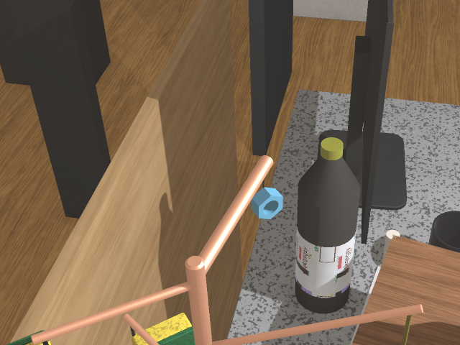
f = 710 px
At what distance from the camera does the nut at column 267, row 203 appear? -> 0.640m
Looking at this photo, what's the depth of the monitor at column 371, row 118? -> 1.037m
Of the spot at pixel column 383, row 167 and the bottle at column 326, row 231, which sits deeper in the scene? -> the spot at pixel column 383, row 167
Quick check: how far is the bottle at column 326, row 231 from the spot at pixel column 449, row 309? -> 0.194m
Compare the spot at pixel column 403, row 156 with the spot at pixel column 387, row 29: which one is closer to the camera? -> the spot at pixel column 387, row 29
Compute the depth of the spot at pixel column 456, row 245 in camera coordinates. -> 1.168m
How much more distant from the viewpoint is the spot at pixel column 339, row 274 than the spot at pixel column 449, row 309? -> 0.145m
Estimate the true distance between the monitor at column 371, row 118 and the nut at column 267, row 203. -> 0.446m
